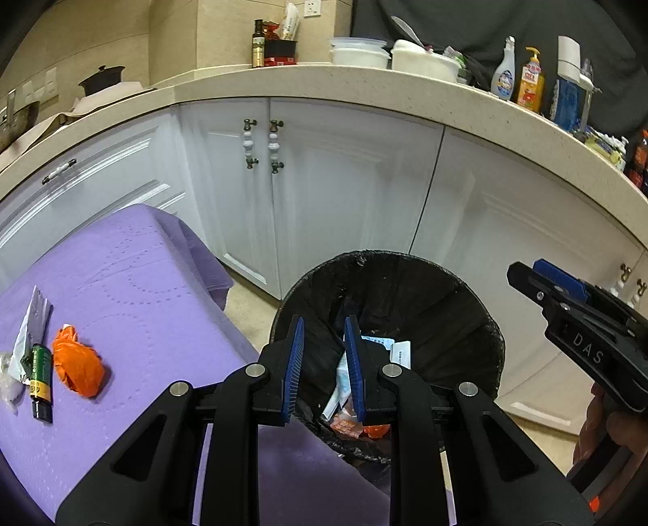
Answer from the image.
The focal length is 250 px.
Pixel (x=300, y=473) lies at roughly 10.2 centimeters from the camera.
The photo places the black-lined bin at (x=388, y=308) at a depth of 39.6 centimeters.
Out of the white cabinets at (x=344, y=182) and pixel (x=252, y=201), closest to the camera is the white cabinets at (x=344, y=182).
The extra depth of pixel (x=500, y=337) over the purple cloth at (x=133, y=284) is 5.5 centimeters.
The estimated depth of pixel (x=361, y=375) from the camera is 8.0 centimeters.
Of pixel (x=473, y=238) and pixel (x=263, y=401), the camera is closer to pixel (x=263, y=401).
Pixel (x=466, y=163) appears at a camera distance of 30.3 centimeters.
